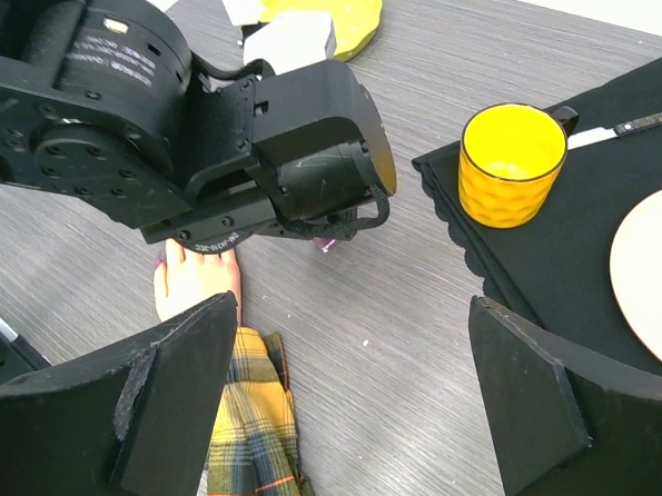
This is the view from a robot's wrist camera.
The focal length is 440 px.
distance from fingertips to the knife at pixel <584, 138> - 42.1 cm
